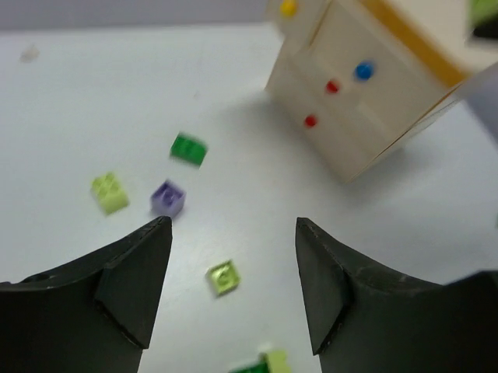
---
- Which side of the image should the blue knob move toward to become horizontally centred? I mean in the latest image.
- Left.
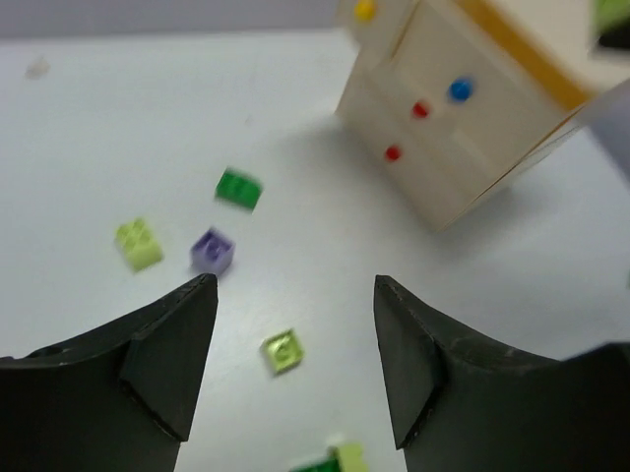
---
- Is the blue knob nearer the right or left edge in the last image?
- Right.
